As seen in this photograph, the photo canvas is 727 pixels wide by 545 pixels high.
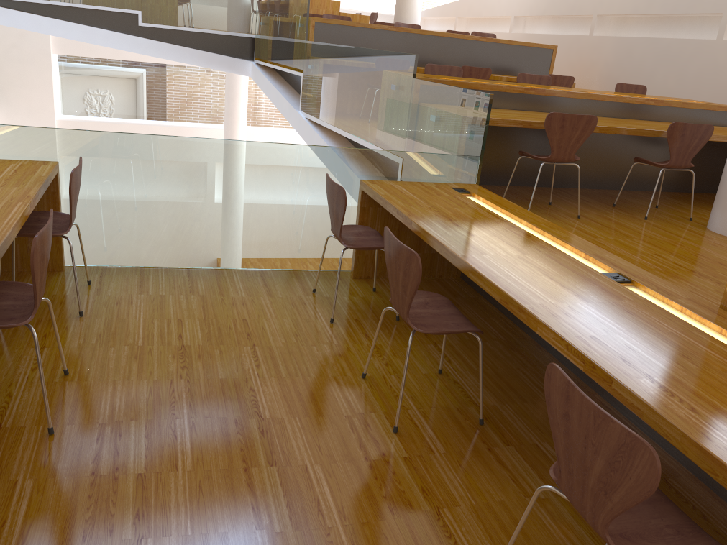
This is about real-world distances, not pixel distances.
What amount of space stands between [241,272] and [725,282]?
2.66m

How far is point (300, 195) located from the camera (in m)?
3.76

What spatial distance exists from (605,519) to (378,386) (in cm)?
140

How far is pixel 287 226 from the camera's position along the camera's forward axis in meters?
3.81

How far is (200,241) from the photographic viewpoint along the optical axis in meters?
3.73

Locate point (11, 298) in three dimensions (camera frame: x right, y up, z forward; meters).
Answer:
(-1.25, -0.09, 2.28)

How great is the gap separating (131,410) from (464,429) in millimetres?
1248

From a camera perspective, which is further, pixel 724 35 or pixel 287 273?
pixel 724 35

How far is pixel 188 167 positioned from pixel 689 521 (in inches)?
116

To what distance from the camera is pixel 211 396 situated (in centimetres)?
249

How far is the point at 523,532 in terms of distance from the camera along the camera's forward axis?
1.95 m

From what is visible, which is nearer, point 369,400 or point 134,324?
point 369,400

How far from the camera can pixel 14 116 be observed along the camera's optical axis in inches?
498

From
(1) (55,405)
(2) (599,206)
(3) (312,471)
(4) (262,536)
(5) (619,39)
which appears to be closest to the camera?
(4) (262,536)

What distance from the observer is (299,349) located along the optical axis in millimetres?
2939

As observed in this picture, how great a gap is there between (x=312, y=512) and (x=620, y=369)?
99 cm

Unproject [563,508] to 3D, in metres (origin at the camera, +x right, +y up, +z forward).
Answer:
(0.65, -0.77, 2.08)

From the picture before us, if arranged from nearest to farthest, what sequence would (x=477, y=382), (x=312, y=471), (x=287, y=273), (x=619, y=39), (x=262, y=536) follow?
(x=262, y=536) < (x=312, y=471) < (x=477, y=382) < (x=287, y=273) < (x=619, y=39)

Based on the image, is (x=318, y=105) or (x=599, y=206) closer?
(x=599, y=206)

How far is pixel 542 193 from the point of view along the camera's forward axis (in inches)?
201

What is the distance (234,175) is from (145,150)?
50cm

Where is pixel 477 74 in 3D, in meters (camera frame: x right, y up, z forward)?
(1.28, 2.21, 7.11)

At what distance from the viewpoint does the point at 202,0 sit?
29.5ft
